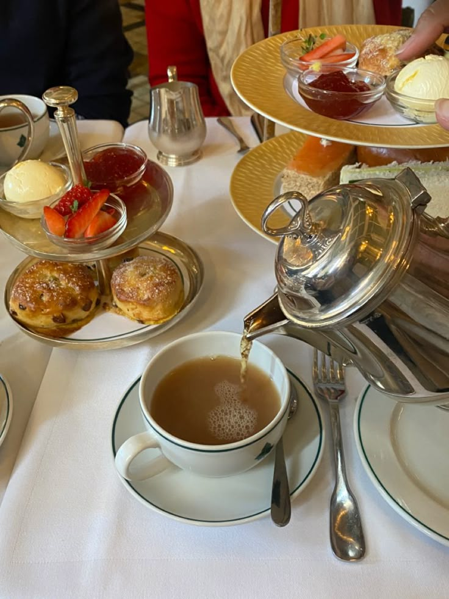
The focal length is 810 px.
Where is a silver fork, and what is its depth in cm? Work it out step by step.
Pixel: (341, 490)
Edge pixels: (321, 353), (351, 560)
Apparent size = sqrt((351 - 321)^2 + (560 - 353)^2) = 209 px
True size ≈ 14.5 cm
Depth = focal length * true size / apparent size = 810 * 14.5 / 209 = 56.2 cm
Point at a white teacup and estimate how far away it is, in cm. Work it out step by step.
Pixel: (192, 450)
Edge pixels: (124, 477), (275, 354)
Apparent size = sqrt((275 - 124)^2 + (477 - 354)^2) = 195 px
True size ≈ 13.3 cm
Depth = focal length * true size / apparent size = 810 * 13.3 / 195 = 55.2 cm
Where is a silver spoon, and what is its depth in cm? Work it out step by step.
Pixel: (281, 474)
Edge pixels: (277, 526), (292, 383)
Apparent size = sqrt((292 - 277)^2 + (526 - 383)^2) = 144 px
True size ≈ 9.8 cm
Depth = focal length * true size / apparent size = 810 * 9.8 / 144 = 55.1 cm
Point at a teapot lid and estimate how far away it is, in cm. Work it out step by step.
Pixel: (345, 248)
Edge pixels: (283, 310), (416, 177)
Apparent size = sqrt((416 - 283)^2 + (310 - 177)^2) = 188 px
True size ≈ 11.3 cm
Depth = focal length * true size / apparent size = 810 * 11.3 / 188 = 48.7 cm
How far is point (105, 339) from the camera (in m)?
0.69
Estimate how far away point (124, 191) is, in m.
0.75
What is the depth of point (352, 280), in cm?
47.8
